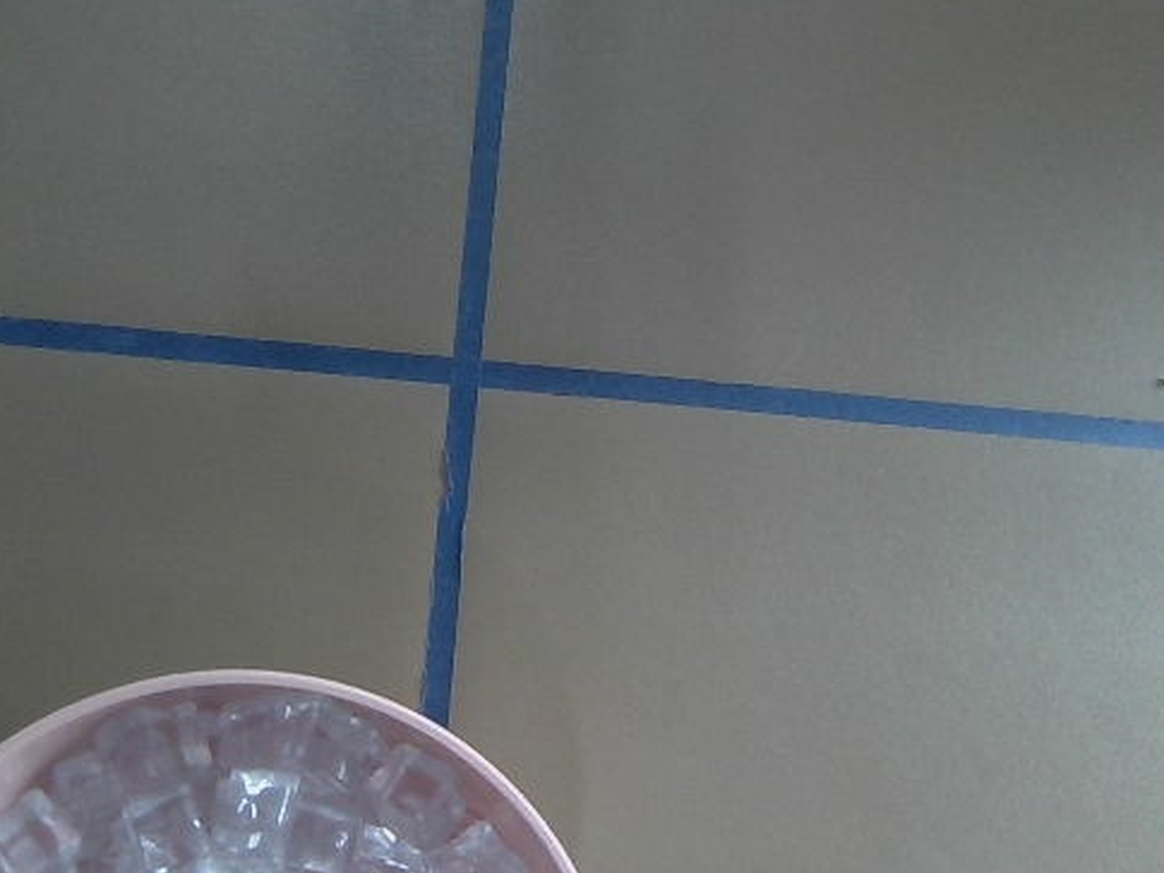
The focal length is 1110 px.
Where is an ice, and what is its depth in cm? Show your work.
Pixel: (418, 799)
Endpoints: (381, 767), (455, 825)
Apparent size = √((455 - 381)² + (825 - 767)²) = 94 px
Physical size ≈ 2.9 cm
Depth = focal length × physical size / apparent size = 1110 × 2.9 / 94 = 34.2 cm
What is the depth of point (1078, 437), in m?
0.414
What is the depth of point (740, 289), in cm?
40.9
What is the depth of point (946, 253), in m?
0.417
